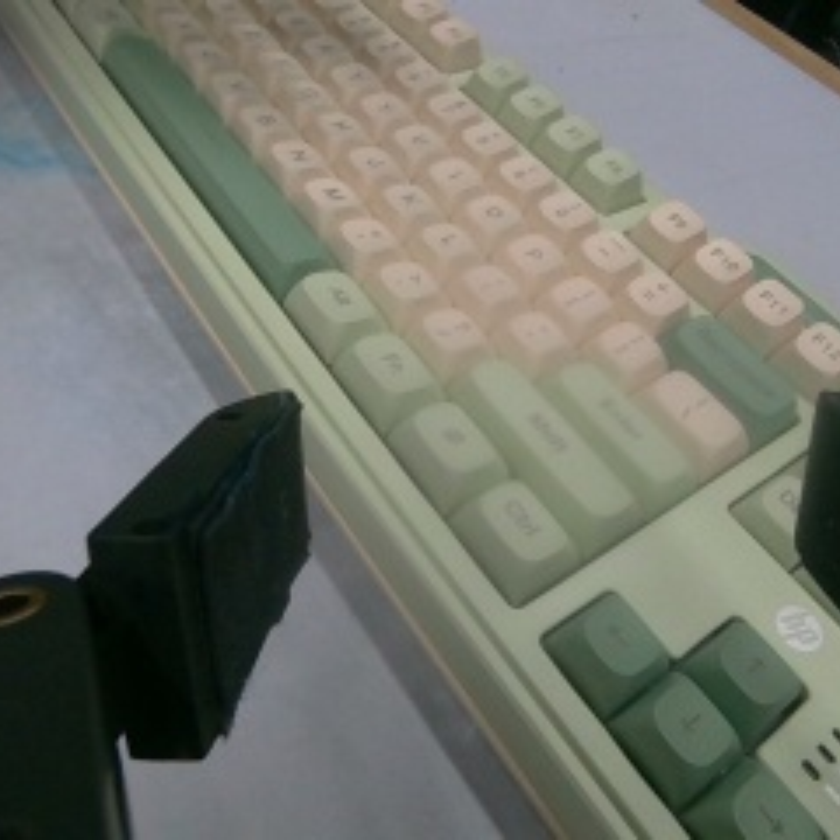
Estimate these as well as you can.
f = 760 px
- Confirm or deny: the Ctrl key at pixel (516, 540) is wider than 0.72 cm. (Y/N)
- Y
